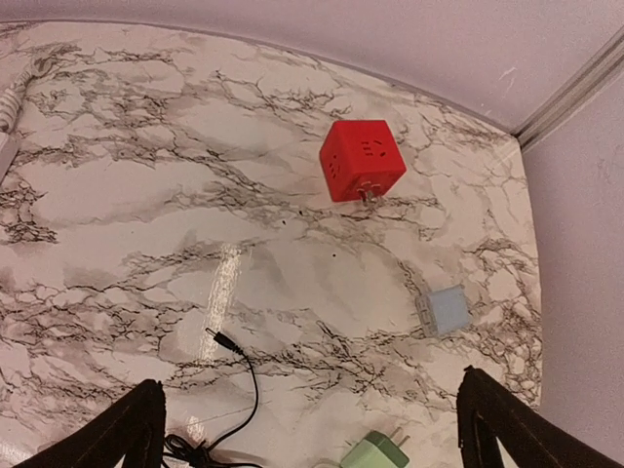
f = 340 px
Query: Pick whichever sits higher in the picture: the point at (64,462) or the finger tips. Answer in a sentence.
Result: The finger tips are higher in the picture.
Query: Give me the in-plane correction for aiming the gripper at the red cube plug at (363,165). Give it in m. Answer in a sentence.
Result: Depth aside, aligning with the red cube plug at (363,165) needs a move of 0.052 metres to the right and 0.014 metres up.
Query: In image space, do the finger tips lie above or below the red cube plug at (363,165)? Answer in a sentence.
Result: The finger tips appear below the red cube plug at (363,165) in the picture.
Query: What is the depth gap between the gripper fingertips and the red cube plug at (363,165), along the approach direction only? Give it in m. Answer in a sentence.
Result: In the gripper's forward direction, the gap from the tips to the red cube plug at (363,165) measures 0.223 metres.
